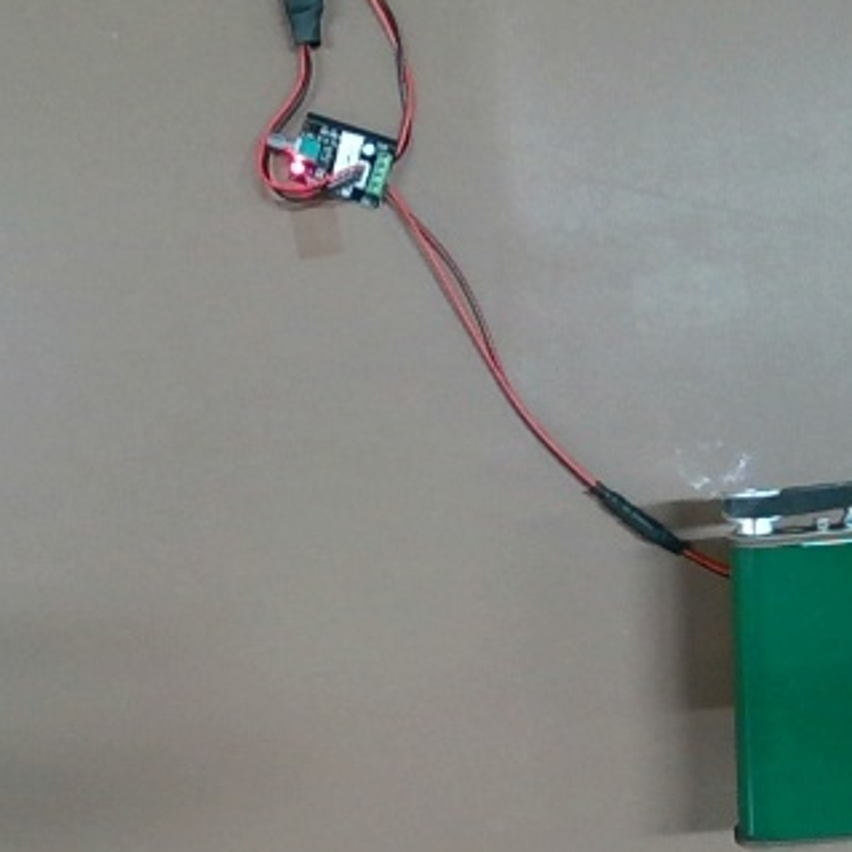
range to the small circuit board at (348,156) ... 21 in.
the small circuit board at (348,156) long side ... 2 in.
